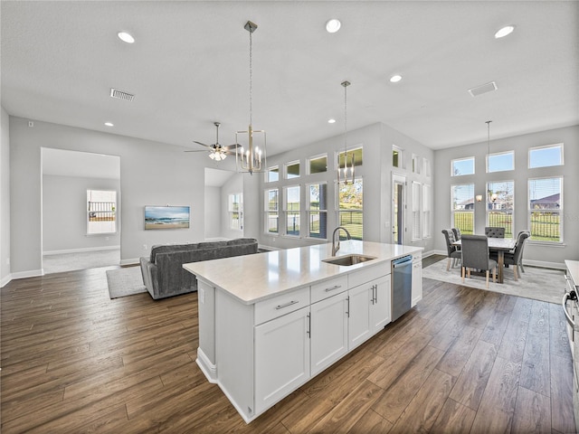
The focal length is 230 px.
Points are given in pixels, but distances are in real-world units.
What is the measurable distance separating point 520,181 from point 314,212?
5.60 meters

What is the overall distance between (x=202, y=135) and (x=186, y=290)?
4.21m

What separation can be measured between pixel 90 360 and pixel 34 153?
5503mm

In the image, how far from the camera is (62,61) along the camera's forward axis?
3080mm

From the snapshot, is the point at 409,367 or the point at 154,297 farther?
the point at 154,297

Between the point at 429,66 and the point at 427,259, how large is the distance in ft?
17.9

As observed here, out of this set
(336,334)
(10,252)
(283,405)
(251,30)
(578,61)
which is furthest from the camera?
(10,252)

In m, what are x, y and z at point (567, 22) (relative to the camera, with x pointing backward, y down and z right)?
(-2.47, -2.07, 2.95)

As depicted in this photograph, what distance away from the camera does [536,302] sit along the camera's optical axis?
3.57 m

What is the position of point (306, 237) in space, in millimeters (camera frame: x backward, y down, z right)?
(-7391, 645, 531)

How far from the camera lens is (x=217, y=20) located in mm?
2459

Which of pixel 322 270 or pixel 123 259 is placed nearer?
pixel 322 270

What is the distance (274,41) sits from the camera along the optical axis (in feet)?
9.04

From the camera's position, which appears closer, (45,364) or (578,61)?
(45,364)

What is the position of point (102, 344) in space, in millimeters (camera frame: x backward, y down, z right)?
(-2529, 1379, -2027)

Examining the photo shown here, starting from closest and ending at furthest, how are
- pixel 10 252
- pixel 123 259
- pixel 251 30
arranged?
pixel 251 30 < pixel 10 252 < pixel 123 259

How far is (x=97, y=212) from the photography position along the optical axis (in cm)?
838

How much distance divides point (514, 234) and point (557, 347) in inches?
207

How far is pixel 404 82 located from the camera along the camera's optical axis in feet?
12.1

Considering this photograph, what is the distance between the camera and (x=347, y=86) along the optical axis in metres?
3.80

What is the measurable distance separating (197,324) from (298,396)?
5.61 feet

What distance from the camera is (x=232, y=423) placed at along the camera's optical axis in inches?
61.9

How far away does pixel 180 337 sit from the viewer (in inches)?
105
